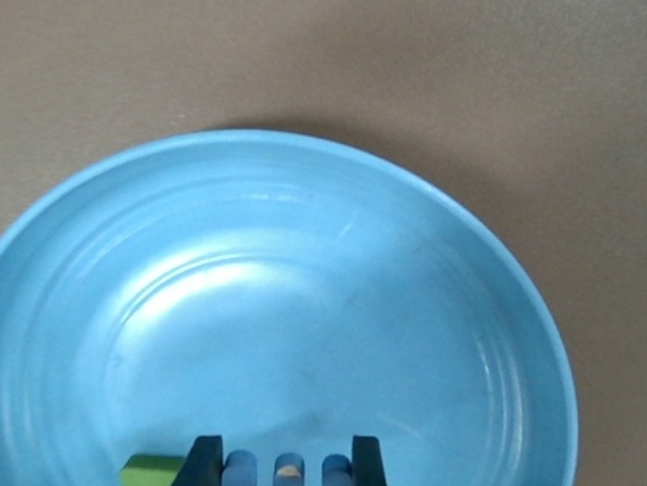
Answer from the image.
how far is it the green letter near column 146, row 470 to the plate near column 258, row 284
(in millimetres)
Roughly 78 millimetres
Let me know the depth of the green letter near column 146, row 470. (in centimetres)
Roughly 19.2 centimetres
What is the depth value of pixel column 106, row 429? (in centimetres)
Roughly 19.8 centimetres
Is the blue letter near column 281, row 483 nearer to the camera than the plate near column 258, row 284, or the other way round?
The blue letter
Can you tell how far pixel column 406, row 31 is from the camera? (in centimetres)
Roughly 17.4 centimetres
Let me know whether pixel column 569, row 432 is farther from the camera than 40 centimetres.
No
